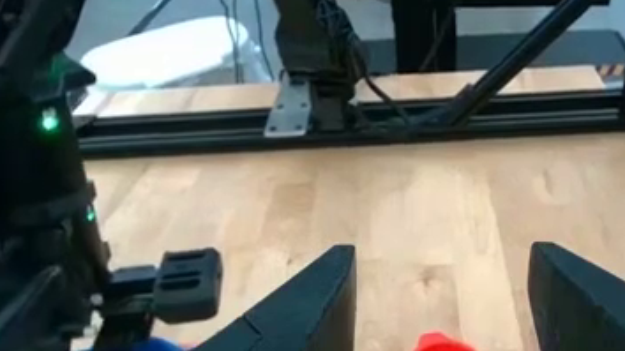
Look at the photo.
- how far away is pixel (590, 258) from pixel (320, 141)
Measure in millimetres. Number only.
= 343
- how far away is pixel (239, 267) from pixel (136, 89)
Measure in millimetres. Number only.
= 1051
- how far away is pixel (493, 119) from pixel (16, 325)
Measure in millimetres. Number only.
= 559
